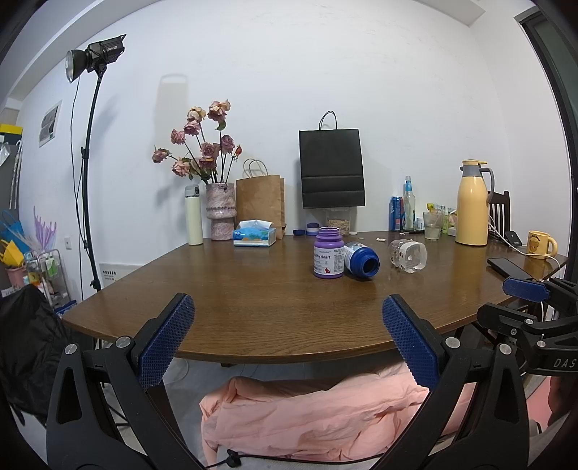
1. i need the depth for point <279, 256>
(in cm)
64.3 centimeters
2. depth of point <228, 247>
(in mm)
778 millimeters
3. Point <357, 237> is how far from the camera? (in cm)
89.0 centimeters
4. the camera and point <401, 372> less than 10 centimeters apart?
no
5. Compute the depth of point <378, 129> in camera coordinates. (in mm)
957 millimeters
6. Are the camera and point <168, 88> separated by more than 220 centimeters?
no
